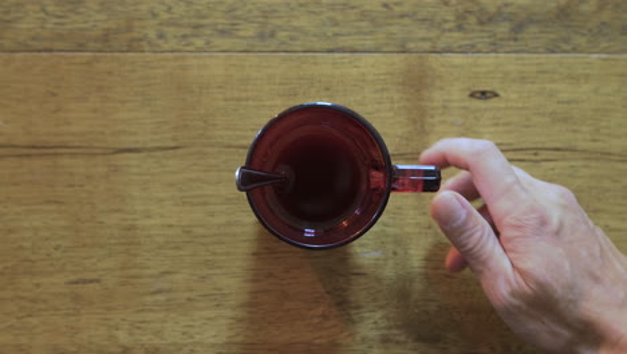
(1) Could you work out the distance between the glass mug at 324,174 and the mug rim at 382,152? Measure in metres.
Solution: About 0.047 m.
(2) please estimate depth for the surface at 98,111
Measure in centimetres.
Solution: About 52.5 cm.
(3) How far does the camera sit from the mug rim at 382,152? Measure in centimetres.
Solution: About 43.6 cm.
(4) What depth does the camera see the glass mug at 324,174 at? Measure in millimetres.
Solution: About 470 mm.
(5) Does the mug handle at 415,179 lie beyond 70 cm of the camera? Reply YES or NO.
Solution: NO.
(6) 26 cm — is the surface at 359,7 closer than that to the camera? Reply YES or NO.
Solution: NO.
